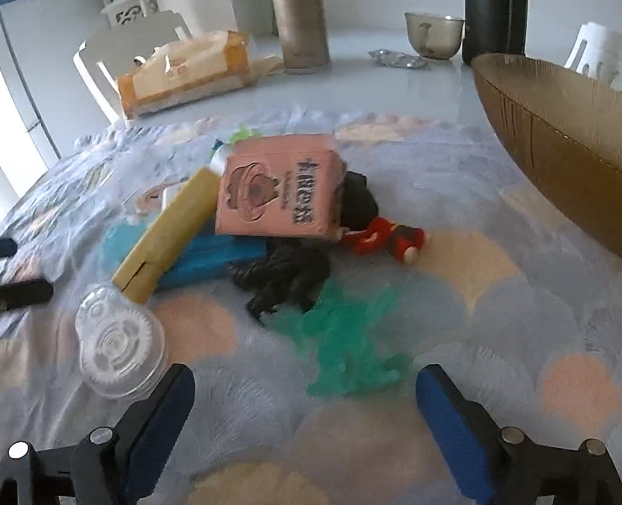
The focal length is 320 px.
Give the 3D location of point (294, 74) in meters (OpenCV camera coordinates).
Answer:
(-0.023, -0.262, 0.426)

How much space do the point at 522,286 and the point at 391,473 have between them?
110mm

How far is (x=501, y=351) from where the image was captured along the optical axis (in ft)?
0.39

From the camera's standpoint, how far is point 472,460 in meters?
0.06

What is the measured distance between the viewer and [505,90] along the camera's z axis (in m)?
0.22

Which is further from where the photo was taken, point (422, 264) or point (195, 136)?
point (195, 136)

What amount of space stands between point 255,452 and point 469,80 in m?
0.49

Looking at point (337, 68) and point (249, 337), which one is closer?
point (249, 337)

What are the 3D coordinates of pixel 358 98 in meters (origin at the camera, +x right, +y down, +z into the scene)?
(0.052, -0.170, 0.327)

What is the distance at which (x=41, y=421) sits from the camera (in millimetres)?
109

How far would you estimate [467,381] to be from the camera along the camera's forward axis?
0.11 meters

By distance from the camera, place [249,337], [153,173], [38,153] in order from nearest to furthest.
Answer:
[249,337] < [153,173] < [38,153]

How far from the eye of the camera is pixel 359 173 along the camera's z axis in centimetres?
21.6

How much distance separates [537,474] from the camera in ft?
0.16

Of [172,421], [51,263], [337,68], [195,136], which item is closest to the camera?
[172,421]

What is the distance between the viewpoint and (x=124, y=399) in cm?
11.8

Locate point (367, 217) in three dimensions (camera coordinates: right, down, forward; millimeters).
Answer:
(28, -17, 159)

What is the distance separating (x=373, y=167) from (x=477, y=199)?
75mm

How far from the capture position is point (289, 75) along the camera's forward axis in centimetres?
42.5

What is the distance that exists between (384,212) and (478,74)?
0.11 m

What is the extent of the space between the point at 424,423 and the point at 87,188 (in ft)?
1.10

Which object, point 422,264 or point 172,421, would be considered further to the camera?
point 422,264

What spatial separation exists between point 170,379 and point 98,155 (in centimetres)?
35.9
